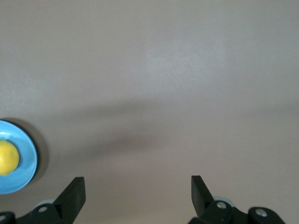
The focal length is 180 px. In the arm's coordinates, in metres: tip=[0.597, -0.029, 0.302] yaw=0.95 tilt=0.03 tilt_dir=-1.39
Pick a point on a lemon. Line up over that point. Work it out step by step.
Lemon: pixel (8, 159)
Spot straight below the gripper: (147, 119)
Error right in the picture ≈ -0.339 m
Error up in the picture ≈ -0.086 m
Picture right, in the arm's axes = (cos(yaw), sin(yaw)) = (cos(0.95), sin(0.95)) = (0.582, 0.813)
Picture up, in the arm's axes = (-sin(yaw), cos(yaw)) = (-0.813, 0.582)
Move = error right × picture right + error up × picture up = -0.339 × (0.582, 0.813) + (-0.086) × (-0.813, 0.582) = (-0.127, -0.326) m
Goal = tip + move = (0.597, -0.029) + (-0.127, -0.326) = (0.470, -0.355) m
Distance to move = √((-0.127)² + (-0.326)²) = 0.350 m
Lined up before the move (within 0.02 m)? 0.350 ≥ 0.02, so no
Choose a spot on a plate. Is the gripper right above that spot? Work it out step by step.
Plate: pixel (28, 161)
Spot straight below the gripper: (147, 119)
Error right in the picture ≈ -0.320 m
Error up in the picture ≈ -0.108 m
Picture right, in the arm's axes = (cos(yaw), sin(yaw)) = (cos(0.95), sin(0.95)) = (0.582, 0.813)
Picture up, in the arm's axes = (-sin(yaw), cos(yaw)) = (-0.813, 0.582)
Move = error right × picture right + error up × picture up = -0.320 × (0.582, 0.813) + (-0.108) × (-0.813, 0.582) = (-0.098, -0.323) m
Goal = tip + move = (0.597, -0.029) + (-0.098, -0.323) = (0.499, -0.352) m
Distance to move = √((-0.098)² + (-0.323)²) = 0.338 m
Lined up (within 0.02 m)? 0.338 ≥ 0.02, so no
